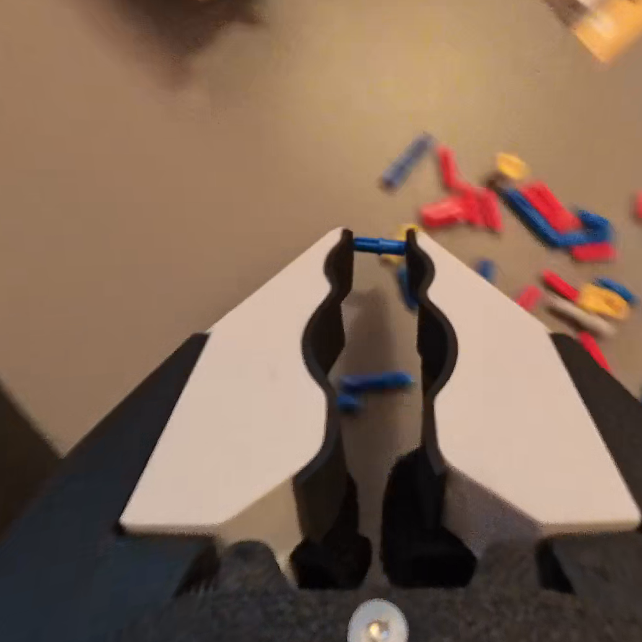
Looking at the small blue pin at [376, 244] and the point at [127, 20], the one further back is the point at [127, 20].
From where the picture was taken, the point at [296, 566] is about 6.5 inches away.
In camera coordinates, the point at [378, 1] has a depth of 7.0 inches.
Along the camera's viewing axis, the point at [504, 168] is 6.8 inches out.
